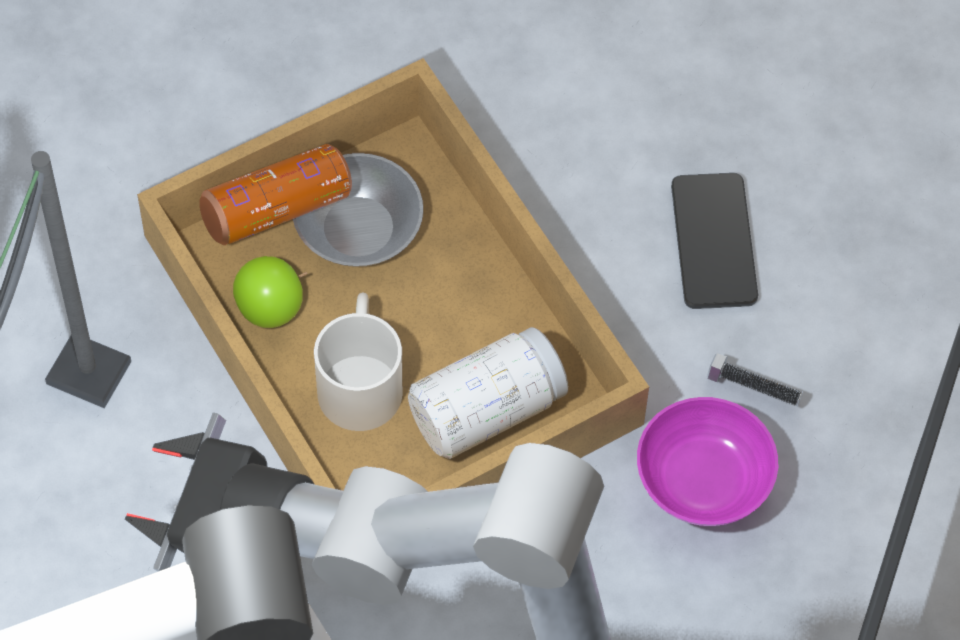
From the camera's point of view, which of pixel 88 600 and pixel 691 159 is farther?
pixel 691 159

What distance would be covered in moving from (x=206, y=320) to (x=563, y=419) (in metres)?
0.340

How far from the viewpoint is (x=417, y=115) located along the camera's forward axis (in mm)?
2739

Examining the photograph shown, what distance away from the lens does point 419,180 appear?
2705 mm

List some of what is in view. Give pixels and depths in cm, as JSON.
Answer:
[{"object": "bolt", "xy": [751, 380], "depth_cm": 259.0}, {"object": "bowl", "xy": [707, 461], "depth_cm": 256.6}]

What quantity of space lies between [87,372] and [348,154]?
320 mm

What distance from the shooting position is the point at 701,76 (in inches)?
109.04

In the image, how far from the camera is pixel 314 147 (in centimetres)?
268.4

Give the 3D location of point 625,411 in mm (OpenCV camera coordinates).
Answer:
(129, 81, 2538)

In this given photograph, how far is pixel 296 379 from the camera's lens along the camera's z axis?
260.2 centimetres

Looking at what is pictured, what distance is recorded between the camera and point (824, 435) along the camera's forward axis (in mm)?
2585

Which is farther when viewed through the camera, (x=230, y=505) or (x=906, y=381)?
(x=906, y=381)

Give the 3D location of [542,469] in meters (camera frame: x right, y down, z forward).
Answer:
(0.044, 0.106, 2.032)

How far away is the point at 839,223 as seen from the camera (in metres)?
2.692

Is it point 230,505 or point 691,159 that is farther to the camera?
point 691,159

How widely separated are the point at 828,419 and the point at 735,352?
0.348 ft

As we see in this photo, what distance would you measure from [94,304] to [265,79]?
11.40 inches

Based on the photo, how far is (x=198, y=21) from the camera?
2792mm
